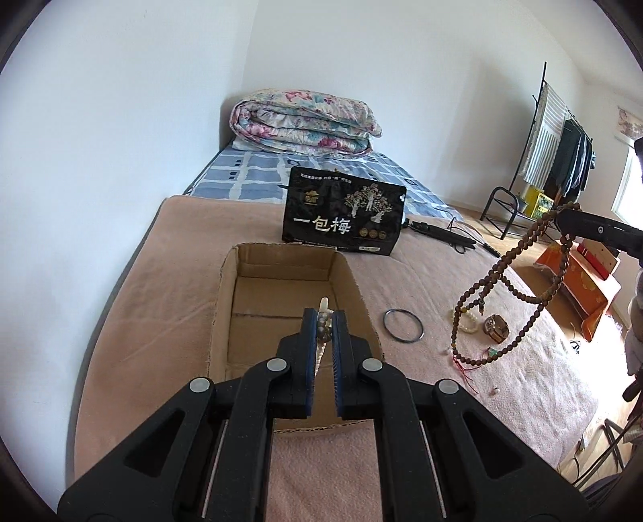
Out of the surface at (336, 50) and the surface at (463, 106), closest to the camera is the surface at (336, 50).
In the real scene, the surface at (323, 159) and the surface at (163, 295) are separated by 1007 mm, point to point.
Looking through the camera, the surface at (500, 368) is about 307 mm away.
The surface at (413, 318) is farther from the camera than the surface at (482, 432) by 337 mm.
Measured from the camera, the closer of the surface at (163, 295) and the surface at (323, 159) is the surface at (163, 295).
